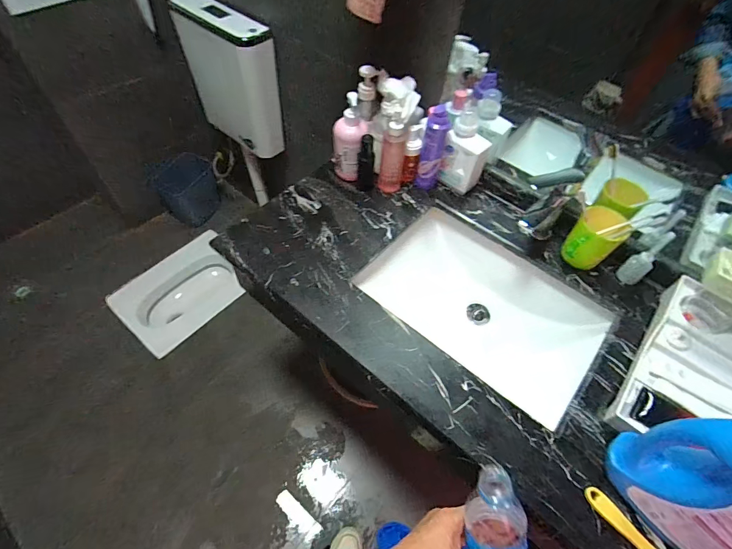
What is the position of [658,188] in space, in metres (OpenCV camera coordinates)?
(0.697, -0.204, 0.893)

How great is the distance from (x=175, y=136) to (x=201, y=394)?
1000 millimetres

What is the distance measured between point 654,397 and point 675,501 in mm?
158

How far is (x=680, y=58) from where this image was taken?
3.441ft

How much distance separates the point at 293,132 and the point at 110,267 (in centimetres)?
90.4

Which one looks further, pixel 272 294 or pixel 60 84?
pixel 60 84

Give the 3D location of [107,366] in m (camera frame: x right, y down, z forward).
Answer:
(-0.855, 0.305, 1.240)

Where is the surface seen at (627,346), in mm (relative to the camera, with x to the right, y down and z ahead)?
(442, 121, 633)

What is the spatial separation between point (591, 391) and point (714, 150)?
0.791 m

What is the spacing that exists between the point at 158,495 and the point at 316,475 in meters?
0.438

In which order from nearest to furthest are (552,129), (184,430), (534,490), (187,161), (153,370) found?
1. (534,490)
2. (552,129)
3. (184,430)
4. (153,370)
5. (187,161)

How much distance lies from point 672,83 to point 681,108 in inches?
4.76

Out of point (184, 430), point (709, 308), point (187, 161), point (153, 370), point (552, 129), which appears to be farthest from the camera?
point (187, 161)

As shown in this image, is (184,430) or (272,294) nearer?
(272,294)

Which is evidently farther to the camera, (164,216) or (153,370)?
(164,216)

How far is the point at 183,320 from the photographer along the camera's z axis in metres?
1.511

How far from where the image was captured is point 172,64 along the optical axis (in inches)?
53.67

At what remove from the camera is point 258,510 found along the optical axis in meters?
1.093

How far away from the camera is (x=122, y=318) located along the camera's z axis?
1.406 m

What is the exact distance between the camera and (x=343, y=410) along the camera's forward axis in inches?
49.60

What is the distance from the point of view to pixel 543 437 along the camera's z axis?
56.0 cm

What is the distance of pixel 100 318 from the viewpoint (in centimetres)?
138.5

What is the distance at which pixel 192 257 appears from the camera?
158.5 cm
